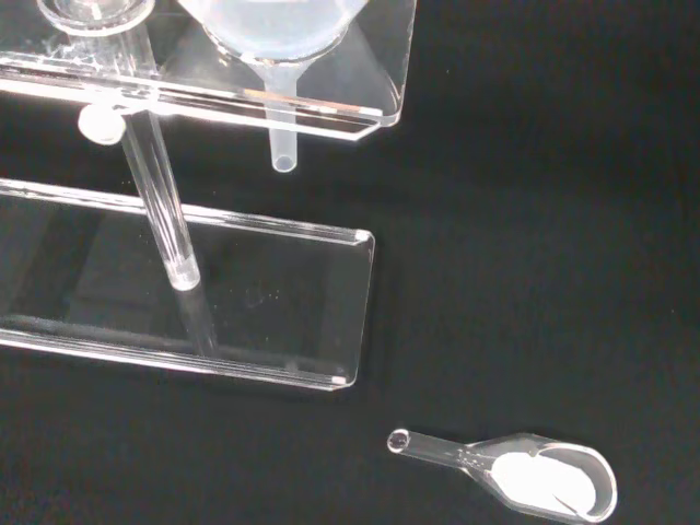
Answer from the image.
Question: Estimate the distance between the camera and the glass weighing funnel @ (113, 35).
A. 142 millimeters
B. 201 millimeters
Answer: B

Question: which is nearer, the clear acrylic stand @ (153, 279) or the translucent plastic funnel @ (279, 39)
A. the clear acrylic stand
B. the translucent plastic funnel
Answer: B

